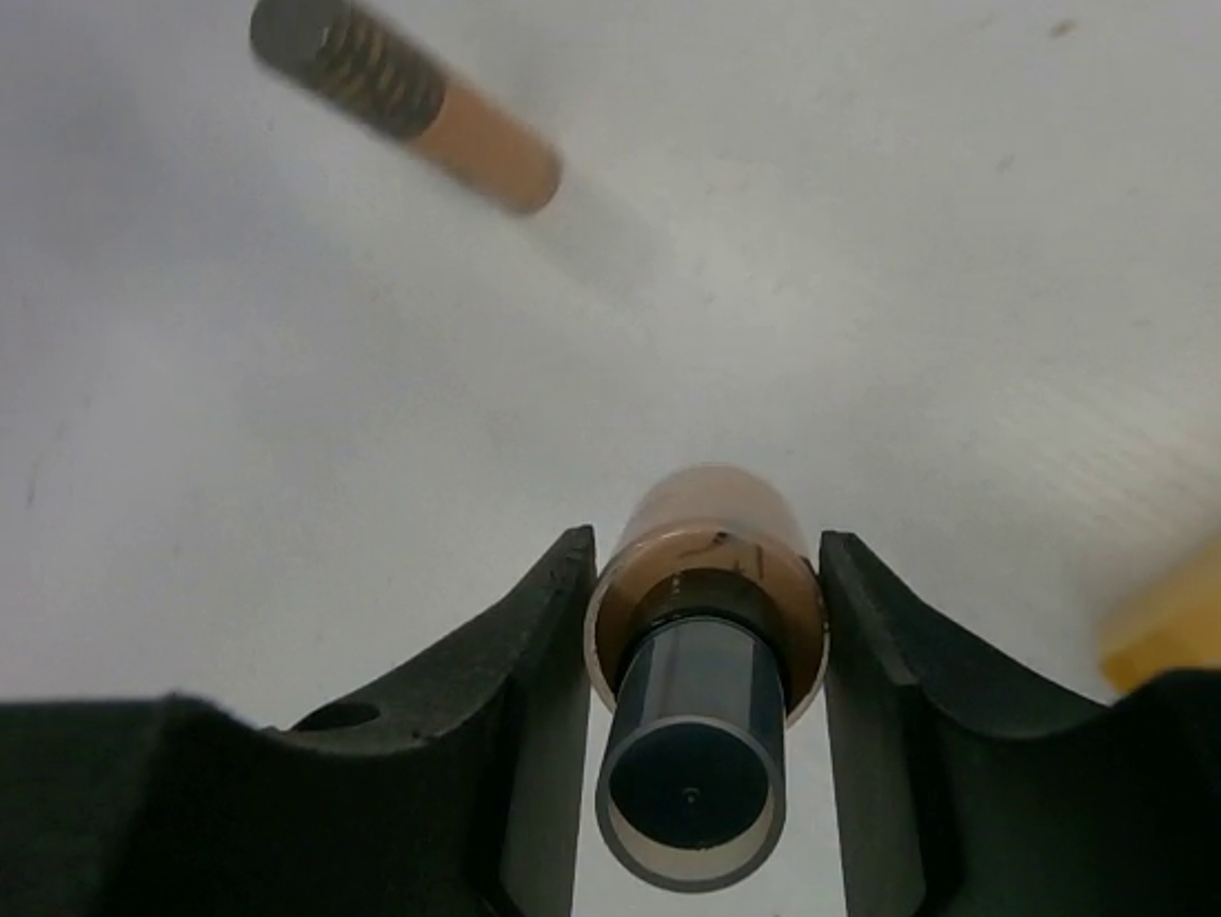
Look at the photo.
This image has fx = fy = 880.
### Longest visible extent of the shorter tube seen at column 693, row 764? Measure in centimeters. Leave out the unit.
3.1

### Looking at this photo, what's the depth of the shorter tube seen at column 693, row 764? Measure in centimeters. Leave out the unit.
9.4

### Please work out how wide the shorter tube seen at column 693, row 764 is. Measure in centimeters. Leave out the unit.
1.9

